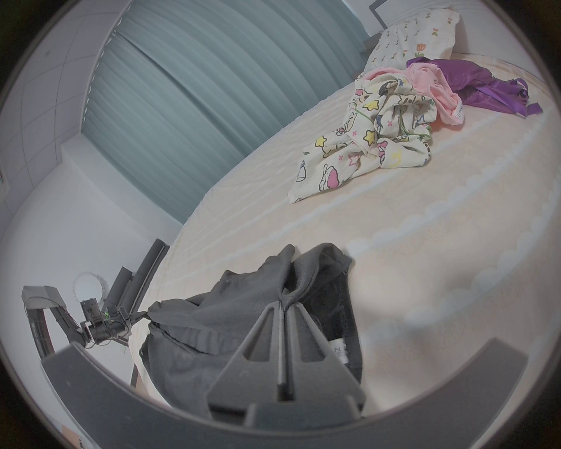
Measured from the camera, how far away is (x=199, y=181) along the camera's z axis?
1742 mm

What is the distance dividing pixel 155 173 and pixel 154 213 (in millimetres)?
680

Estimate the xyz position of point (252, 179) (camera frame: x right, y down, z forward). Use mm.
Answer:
(-104, -166, 545)

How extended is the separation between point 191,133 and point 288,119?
3.346 feet

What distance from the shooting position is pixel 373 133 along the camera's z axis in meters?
0.17

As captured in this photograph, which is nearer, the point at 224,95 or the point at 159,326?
the point at 159,326

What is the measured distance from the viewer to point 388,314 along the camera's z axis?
87 millimetres

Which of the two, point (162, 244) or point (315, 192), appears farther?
point (162, 244)

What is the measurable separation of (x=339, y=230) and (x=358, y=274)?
5.6cm

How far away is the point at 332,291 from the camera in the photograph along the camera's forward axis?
11.4 centimetres

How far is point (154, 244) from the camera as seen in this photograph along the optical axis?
1844 mm

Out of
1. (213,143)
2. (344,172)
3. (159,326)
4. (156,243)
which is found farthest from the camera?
(156,243)

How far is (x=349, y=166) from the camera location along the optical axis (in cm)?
19.2

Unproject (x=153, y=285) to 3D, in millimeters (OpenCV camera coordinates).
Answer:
(-720, 345, 670)

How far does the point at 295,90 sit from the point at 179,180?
5.625 ft

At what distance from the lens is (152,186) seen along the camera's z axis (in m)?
1.75

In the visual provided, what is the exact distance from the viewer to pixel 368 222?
14.6 cm

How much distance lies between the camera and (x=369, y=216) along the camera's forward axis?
0.485ft

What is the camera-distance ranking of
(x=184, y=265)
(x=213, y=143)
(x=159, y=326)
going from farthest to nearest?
1. (x=213, y=143)
2. (x=184, y=265)
3. (x=159, y=326)

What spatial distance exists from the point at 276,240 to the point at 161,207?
2656mm

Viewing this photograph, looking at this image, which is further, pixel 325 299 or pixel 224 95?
pixel 224 95

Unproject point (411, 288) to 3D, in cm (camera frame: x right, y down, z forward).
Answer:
(9.9, 4.8, 8.6)

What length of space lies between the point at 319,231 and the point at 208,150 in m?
1.72
